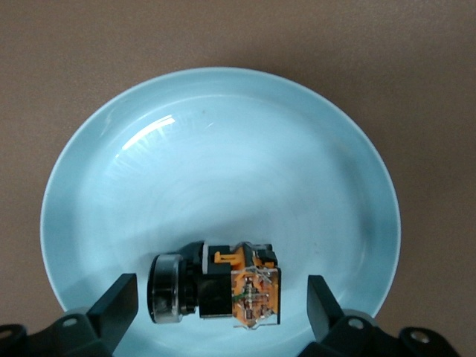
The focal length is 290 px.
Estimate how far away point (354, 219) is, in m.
0.159
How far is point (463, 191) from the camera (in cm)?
16.4
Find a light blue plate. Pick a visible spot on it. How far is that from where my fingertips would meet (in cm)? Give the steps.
Where the fingertips would meet: pixel (222, 290), depth ~ 16.4 cm
Light blue plate: pixel (223, 149), depth ~ 15.2 cm
Forward = object depth - fingertip depth = 15.2 - 16.4 = -1.2 cm
Right of the fingertips ~ 0.1 cm
Down from the fingertips ~ -7.9 cm
Total distance = sqrt(forward**2 + right**2 + down**2) = sqrt((-1.2)**2 + 0.1**2 + (-7.9)**2) = 8.0 cm
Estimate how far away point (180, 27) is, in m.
0.141
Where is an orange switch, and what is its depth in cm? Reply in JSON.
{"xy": [223, 288], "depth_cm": 14.2}
